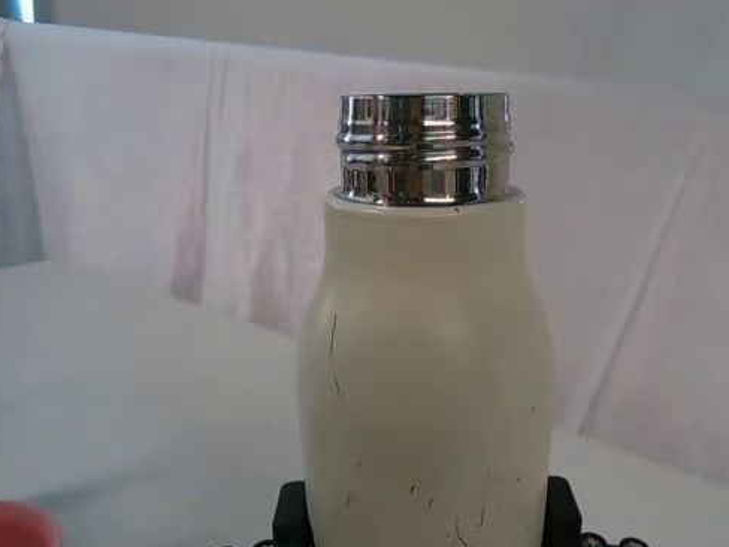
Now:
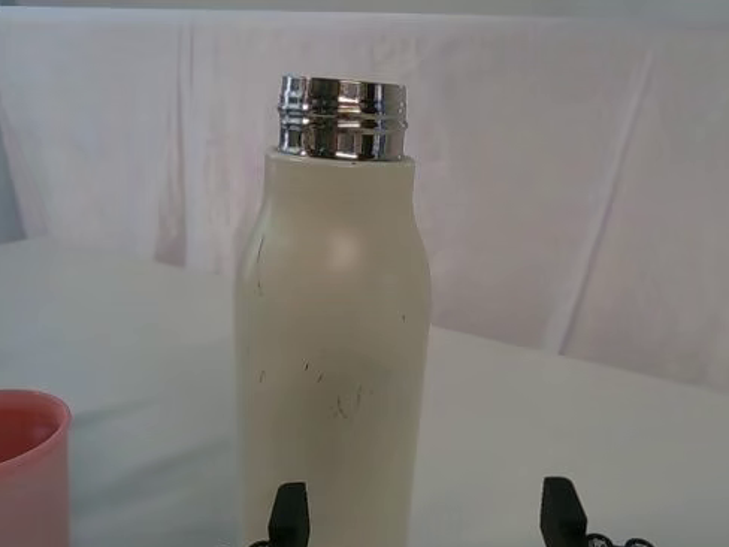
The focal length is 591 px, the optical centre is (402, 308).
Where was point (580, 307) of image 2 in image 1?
[605, 385]
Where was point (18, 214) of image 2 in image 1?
[38, 229]
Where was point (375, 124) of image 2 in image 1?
moved
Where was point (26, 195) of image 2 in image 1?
[47, 211]
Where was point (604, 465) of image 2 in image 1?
out of view
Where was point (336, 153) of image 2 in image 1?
moved
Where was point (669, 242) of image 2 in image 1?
[705, 329]
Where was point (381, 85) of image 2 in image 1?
moved
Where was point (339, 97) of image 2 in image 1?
moved
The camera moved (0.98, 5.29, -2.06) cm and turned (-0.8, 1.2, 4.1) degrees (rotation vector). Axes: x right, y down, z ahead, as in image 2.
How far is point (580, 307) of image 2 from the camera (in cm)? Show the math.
Same point in image 1: (605, 385)
Lens distortion: small
With the camera's turn undone = (605, 385) rotated by (0.8, -1.2, -4.1) degrees = (596, 362)
Shift in y = 362 - 307 = 55 px
Pixels from centre = 362 - 308 = 54 px
Depth = (focal length * move down - pixels from centre * move ahead) / shift = (591 * 5.29 - 54 * (-2.06)) / 55 = (3126.39 - (-111.24)) / 55 = 3237.63 / 55 = 58.9 cm
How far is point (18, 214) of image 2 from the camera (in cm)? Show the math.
Same point in image 1: (38, 229)
Lens distortion: small
With the camera's turn undone = (38, 229) rotated by (0.8, -1.2, -4.1) degrees = (15, 247)
Shift in y = 247 - 214 = 33 px
Pixels from centre = 247 - 308 = -61 px
Depth = (focal length * move down - pixels from centre * move ahead) / shift = (591 * 5.29 - (-61) * (-2.06)) / 33 = (3126.39 - 125.66) / 33 = 3000.73 / 33 = 90.9 cm
